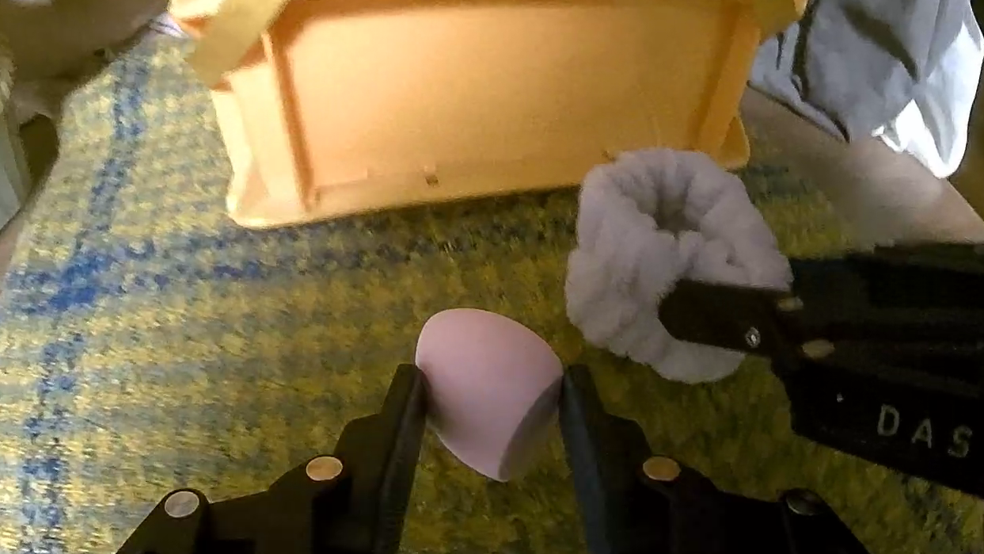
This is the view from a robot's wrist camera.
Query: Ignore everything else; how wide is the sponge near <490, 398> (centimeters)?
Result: I'd say 3.8 cm.
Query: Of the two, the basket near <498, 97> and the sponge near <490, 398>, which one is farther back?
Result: It would be the basket.
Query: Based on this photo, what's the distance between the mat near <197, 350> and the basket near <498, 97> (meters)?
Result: Roughly 0.164 m in a straight line.
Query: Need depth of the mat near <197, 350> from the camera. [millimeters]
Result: Approximately 167 mm.
